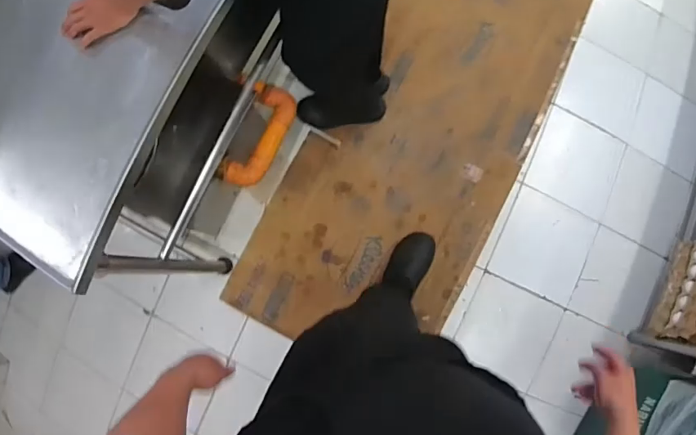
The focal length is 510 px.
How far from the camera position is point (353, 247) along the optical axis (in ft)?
4.875

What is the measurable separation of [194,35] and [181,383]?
52.9 centimetres

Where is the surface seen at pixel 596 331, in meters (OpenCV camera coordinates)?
(0.759, 0.351, 1.383)

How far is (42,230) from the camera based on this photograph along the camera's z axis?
73.0 cm

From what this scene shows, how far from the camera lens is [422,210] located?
147.2 centimetres

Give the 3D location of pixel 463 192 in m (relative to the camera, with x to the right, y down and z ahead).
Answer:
(0.341, -0.074, 1.470)

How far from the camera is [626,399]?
596 mm

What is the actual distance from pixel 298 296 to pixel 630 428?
1.050 meters

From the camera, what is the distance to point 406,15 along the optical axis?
154.3 cm

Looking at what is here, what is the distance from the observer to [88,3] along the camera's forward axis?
728mm

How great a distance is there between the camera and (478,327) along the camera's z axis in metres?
1.440

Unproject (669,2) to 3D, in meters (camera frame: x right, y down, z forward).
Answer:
(1.204, -0.809, 1.488)

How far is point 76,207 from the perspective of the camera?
738 mm

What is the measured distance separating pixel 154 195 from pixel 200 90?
31.9 centimetres

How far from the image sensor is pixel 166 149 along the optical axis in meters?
1.181
